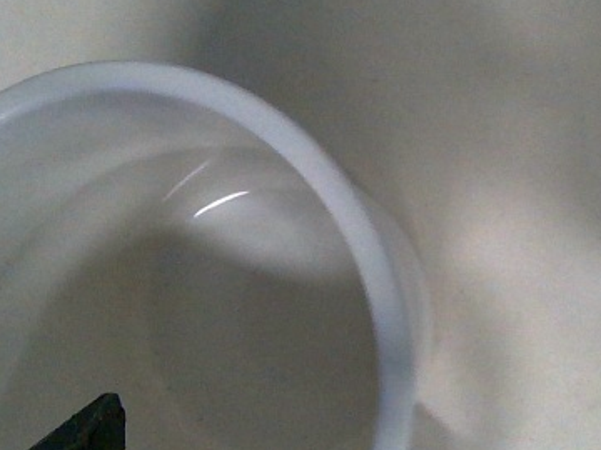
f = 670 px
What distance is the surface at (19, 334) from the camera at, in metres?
It's about 0.133 metres away.

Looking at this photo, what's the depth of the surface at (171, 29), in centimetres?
The depth is 18.8 centimetres.

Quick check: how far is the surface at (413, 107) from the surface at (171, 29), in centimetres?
I'd say 7.1 centimetres.

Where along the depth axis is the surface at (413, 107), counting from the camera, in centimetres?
About 16.8 centimetres from the camera.

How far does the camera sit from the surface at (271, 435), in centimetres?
I'd say 16.8 centimetres.

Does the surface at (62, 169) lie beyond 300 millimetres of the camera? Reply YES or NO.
NO

